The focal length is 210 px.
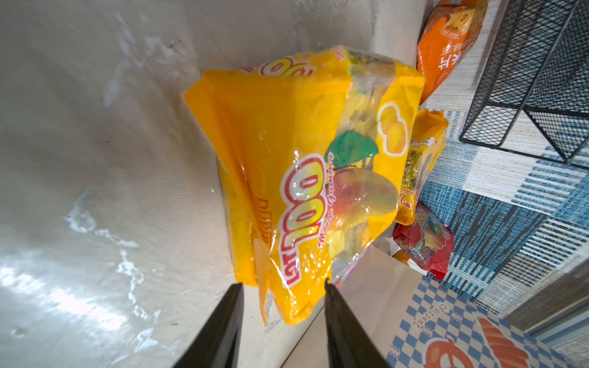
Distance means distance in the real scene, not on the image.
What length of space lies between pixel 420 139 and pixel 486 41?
20.8cm

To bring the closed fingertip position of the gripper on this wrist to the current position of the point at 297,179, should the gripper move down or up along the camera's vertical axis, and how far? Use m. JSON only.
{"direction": "up", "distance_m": 0.050}

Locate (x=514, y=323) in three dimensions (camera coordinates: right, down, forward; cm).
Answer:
(72.5, 42.7, 64.4)

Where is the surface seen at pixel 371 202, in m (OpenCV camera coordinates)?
(0.065, 0.017, 0.150)

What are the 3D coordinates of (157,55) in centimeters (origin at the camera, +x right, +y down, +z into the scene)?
(-5.2, -4.7, 8.5)

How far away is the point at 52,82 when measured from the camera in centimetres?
6.7

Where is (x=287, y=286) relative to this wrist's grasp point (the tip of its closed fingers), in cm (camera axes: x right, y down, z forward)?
(0.3, 0.3, 1.4)

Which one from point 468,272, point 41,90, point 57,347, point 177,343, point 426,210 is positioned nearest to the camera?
point 41,90

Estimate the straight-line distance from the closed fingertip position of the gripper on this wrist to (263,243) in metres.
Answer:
0.024

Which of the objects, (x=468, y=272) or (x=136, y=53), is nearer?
(x=136, y=53)

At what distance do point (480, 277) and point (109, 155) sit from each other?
3.056 feet

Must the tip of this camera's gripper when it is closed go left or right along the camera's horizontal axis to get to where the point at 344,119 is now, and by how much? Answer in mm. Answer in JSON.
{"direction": "right", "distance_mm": 32}

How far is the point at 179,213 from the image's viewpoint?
0.370 ft

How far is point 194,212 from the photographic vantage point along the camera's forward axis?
0.390 feet

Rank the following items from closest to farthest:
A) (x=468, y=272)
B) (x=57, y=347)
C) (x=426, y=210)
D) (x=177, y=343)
1. (x=57, y=347)
2. (x=177, y=343)
3. (x=426, y=210)
4. (x=468, y=272)

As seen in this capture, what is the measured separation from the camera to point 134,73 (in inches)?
3.20

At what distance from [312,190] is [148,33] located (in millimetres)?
90

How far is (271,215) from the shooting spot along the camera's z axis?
8.9cm

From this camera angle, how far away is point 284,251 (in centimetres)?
10.2

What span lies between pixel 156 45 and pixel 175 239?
0.293ft

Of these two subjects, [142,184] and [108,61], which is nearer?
[108,61]

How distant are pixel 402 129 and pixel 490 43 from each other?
0.351 m

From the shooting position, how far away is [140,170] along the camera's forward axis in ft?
0.306

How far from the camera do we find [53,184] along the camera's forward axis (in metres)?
0.075

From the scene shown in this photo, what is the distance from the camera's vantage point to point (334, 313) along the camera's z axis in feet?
0.249

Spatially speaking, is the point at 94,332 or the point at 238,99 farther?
the point at 94,332

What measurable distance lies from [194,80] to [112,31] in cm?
3.1
